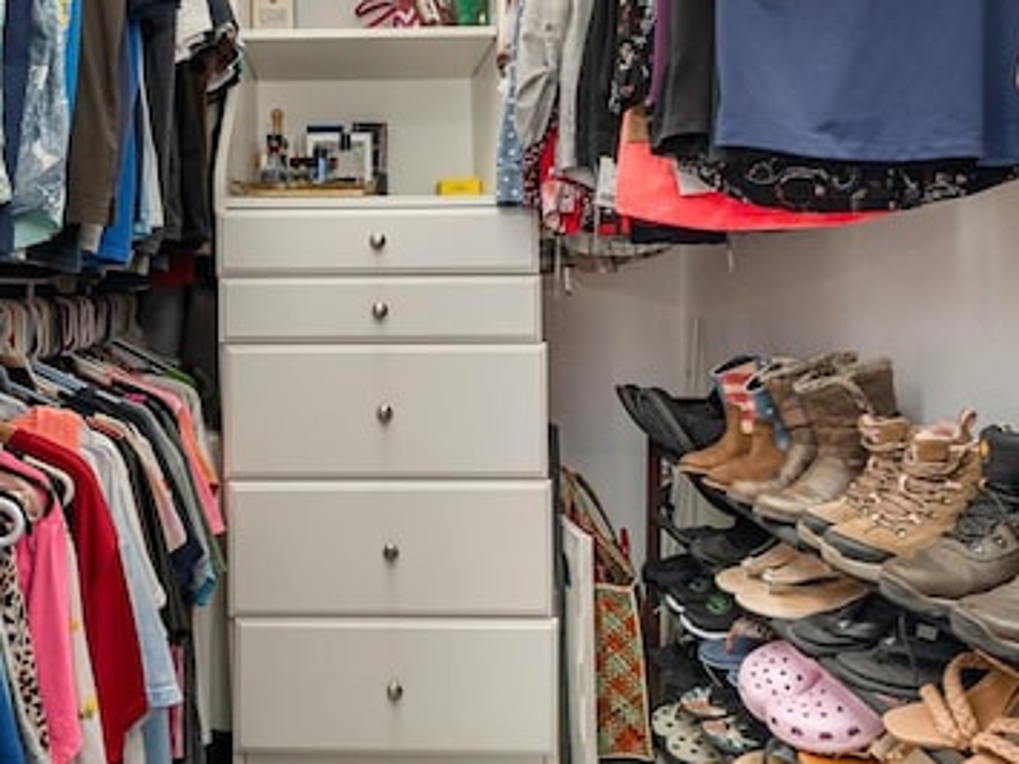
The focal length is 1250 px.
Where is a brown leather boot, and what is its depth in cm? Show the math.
Position in the image: (830, 438)
Opposite edges: (785, 521), (874, 360)
Span in the image = sqrt((874 - 785)^2 + (521 - 360)^2) = 184 px
Real span: about 25.8 cm
Distance from the camera = focal length * real span / span in the image = 1250 * 25.8 / 184 = 175.3 cm
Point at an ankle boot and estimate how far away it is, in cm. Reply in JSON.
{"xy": [983, 524], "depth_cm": 138.6}
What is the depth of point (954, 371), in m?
1.796
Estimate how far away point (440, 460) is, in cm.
223.0
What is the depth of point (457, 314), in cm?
223.4
